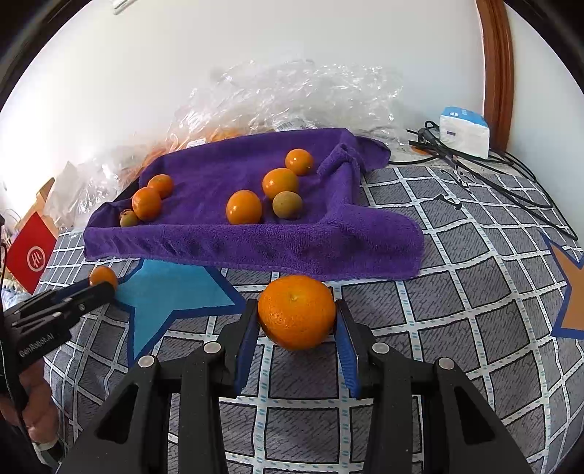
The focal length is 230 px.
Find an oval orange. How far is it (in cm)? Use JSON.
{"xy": [280, 180], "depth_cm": 19.7}
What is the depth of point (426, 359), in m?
0.098
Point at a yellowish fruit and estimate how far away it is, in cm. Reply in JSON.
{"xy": [287, 204], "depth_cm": 18.4}
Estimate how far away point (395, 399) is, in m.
0.049
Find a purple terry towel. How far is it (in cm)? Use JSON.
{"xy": [339, 239], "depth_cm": 13.4}
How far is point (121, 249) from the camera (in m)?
0.193
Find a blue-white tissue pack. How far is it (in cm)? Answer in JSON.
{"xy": [463, 129], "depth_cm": 23.9}
